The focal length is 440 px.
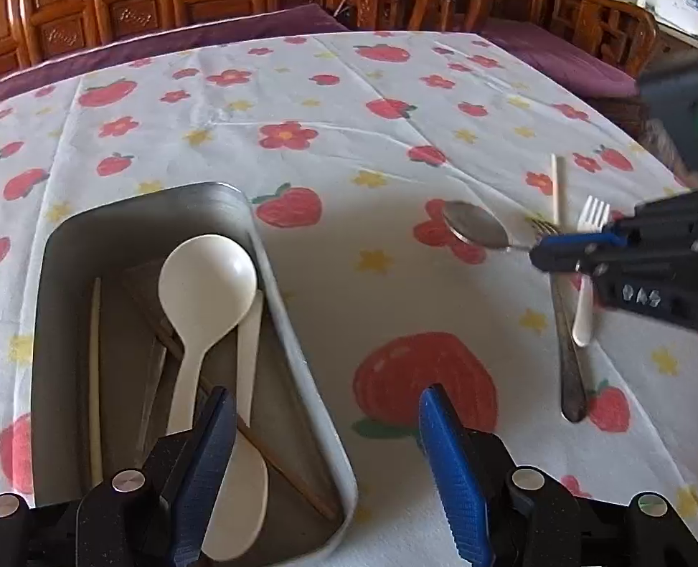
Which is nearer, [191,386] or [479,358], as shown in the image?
[191,386]

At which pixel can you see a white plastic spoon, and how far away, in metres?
(205,292), 0.235 metres

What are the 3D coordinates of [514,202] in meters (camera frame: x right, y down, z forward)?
(0.140, -0.068, 0.350)

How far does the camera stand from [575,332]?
255mm

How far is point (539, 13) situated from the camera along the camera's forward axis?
4.262 ft

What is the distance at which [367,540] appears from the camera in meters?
0.175

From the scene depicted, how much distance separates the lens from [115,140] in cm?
38.0

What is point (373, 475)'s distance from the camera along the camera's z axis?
0.197 m

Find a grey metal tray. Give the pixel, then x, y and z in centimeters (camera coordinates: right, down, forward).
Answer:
(301, 431), at (-2.3, 7.3, 20.9)

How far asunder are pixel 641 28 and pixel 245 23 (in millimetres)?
1154

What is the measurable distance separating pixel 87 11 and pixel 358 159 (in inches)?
42.99

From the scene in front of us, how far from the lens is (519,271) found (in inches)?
11.62

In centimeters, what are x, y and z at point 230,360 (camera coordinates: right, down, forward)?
(-6.4, 4.2, 23.2)

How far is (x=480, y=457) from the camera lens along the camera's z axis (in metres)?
0.084

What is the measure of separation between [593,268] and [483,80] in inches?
17.25

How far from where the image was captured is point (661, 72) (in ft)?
0.379

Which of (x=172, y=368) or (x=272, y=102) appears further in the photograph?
(x=272, y=102)

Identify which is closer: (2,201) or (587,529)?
(587,529)

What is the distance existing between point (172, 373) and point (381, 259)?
151 mm
